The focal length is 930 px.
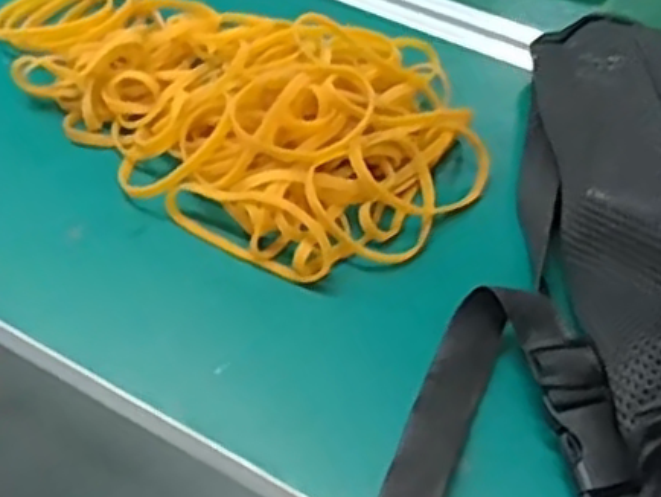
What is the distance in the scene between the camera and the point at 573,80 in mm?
455

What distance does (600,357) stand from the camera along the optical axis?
381 mm

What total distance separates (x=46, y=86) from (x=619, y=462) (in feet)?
1.118

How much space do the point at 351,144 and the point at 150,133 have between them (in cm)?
10.7

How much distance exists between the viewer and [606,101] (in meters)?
0.430

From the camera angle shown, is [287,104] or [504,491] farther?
[287,104]

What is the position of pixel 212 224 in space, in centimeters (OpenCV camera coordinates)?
(-5.8, -1.2, 45.9)

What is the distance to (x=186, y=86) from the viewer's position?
48.0cm

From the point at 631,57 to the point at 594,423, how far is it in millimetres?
171

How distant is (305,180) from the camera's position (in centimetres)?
43.5

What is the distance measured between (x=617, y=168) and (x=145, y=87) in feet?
0.788

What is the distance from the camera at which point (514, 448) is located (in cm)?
38.8

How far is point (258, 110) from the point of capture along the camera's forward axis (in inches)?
18.21

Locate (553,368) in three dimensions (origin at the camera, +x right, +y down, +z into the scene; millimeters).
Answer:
(90, 48, 378)

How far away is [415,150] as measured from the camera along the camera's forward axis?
465 mm

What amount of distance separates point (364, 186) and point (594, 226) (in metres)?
0.107

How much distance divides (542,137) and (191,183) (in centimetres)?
17.5

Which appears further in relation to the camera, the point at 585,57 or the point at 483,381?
the point at 585,57

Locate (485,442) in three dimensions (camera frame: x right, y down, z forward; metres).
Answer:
(0.065, 0.082, 0.396)

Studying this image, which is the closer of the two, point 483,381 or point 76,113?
point 483,381

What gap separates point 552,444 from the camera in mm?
378
